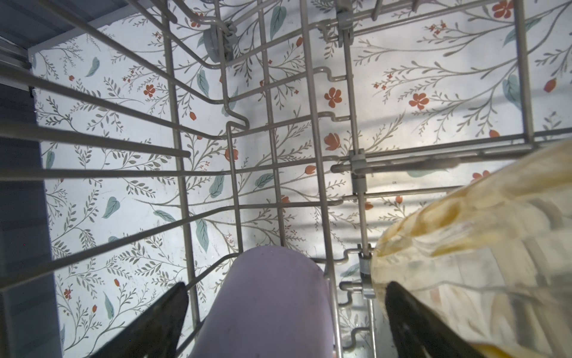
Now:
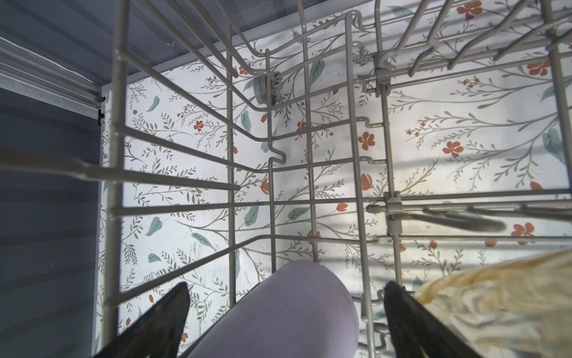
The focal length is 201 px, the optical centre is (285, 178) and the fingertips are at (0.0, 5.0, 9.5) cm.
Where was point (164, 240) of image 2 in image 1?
[124, 221]
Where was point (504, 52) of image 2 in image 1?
out of view
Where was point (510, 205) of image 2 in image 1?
[469, 153]
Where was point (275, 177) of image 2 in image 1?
[239, 143]
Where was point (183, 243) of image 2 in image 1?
[146, 222]
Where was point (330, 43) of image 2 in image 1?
out of view
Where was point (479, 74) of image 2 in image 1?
[443, 17]
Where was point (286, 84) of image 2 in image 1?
[244, 37]
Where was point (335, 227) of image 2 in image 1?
[304, 190]
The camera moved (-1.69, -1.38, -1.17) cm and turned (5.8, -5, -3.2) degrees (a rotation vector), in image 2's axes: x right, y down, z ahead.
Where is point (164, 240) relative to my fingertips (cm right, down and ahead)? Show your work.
Match in image 1: (124, 221)
Lens distortion: small
With the camera's turn undone = (124, 221) rotated by (-5.8, 5, 3.2) degrees = (145, 231)
Shift in x = 145 − 164 = -19 px
Pixels from centre = 145 − 285 = -140 px
Depth = (focal length × move right − pixels from centre × move ahead) / shift = (201 × (-1.69) − (-140) × (-1.17)) / (-19) = (-339.69 − 163.8) / (-19) = -503.49 / (-19) = 26.5 cm
Right of the camera ≈ -16.1 cm
Down from the camera ≈ 7.7 cm
Offset = (right, down, depth) − fingertips = (-16.1, 7.7, 26.5) − (0.0, 5.0, 9.5) = (-16.1, 2.7, 17.0) cm
Between the fingers? no
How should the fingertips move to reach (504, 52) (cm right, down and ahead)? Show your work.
Match in image 1: out of view, so can't triangulate
Depth ≈ 17.1 cm
Right of the camera ≈ 18.7 cm
Down from the camera ≈ -10.1 cm
Offset = (right, down, depth) − fingertips = (18.7, -10.1, 17.1) − (0.0, 5.0, 9.5) = (18.7, -15.1, 7.6) cm
Between the fingers? no
